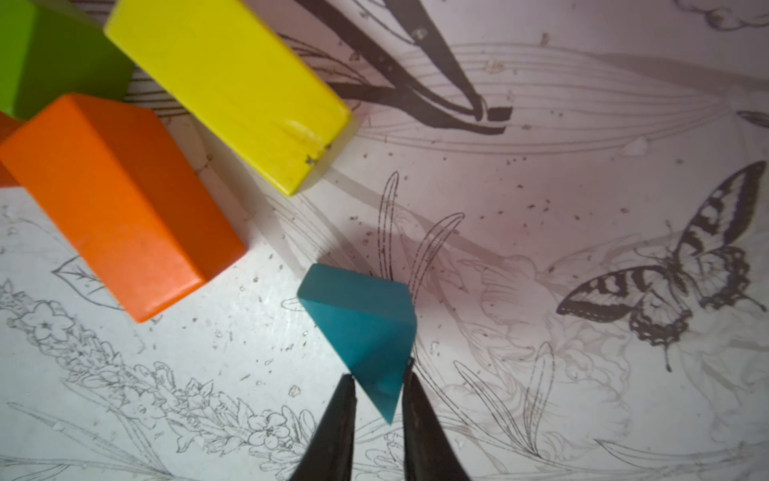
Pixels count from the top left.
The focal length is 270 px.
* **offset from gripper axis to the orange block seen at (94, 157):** left by 8 centimeters and up by 7 centimeters
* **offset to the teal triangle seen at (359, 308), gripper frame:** left by 1 centimeter, up by 3 centimeters and forward by 1 centimeter
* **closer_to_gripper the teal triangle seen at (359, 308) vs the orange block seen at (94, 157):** the teal triangle
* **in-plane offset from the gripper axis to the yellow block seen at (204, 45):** left by 5 centimeters and up by 10 centimeters
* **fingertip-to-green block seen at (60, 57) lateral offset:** left by 9 centimeters
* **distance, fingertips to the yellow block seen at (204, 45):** 11 centimeters
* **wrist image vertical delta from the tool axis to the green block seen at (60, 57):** up by 10 centimeters
